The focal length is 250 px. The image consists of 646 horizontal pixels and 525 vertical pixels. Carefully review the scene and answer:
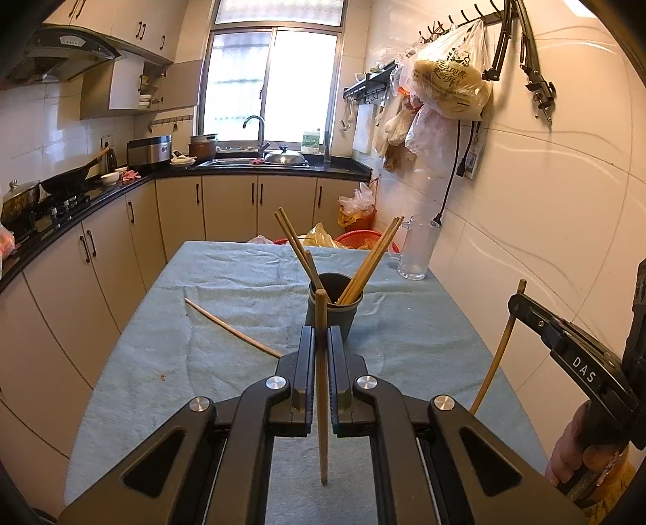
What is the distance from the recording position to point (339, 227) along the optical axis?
5.458 ft

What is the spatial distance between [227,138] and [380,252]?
2.039 m

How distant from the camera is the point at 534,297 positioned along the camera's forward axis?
0.405m

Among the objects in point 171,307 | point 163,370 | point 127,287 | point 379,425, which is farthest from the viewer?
point 127,287

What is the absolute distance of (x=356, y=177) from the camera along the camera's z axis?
150.0 centimetres

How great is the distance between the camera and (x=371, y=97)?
138.1 cm

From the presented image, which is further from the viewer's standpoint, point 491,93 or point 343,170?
point 343,170

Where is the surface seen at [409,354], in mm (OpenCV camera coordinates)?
(154, 150, 400)

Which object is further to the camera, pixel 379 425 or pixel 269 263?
pixel 269 263

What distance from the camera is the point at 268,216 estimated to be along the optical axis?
1.567 metres

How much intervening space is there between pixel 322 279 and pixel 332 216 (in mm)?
1276

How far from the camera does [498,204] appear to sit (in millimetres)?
523

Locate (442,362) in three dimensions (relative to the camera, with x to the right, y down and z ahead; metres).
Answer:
(0.217, 0.167, 0.385)

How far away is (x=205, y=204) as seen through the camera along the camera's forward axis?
4.777ft

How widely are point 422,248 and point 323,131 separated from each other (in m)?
1.720

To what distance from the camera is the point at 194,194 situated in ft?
4.620

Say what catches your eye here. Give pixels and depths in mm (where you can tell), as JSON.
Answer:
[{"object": "single wooden chopstick", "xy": [322, 388]}, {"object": "dark cup", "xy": [334, 309], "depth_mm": 345}, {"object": "bright window", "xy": [271, 77]}, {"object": "pale blue cloth", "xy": [404, 331], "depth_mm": 450}, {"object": "dark kitchen counter", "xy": [259, 172], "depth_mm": 1414}, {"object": "clear glass mug", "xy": [416, 250]}]

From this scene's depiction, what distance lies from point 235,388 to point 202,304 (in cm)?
19.9
